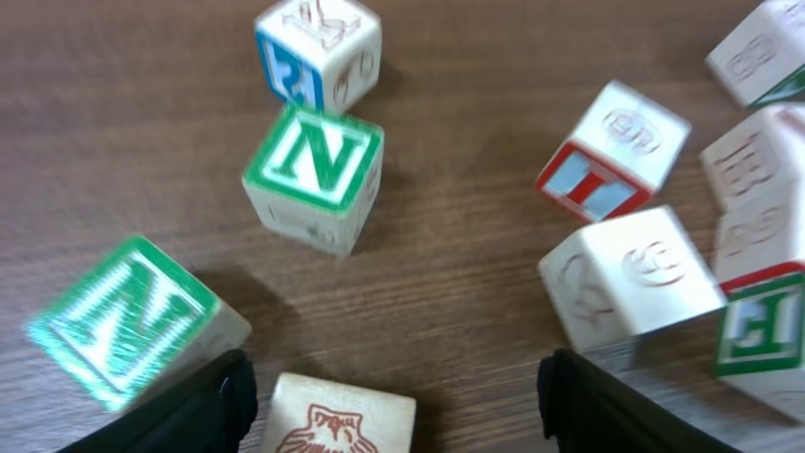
After swapping the positions of the green-marked cube at pixel x=759, y=354 and the green-faced cube at pixel x=138, y=322 in an editor, which side of the green-marked cube at pixel x=759, y=354 is the green-faced cube at pixel x=138, y=322 on, right or left?
Right
If the green-faced cube at pixel x=138, y=322 is going to bump into the green-marked cube at pixel x=759, y=354 by moving sideways, it has to move which way in the picture, right or left?
Right
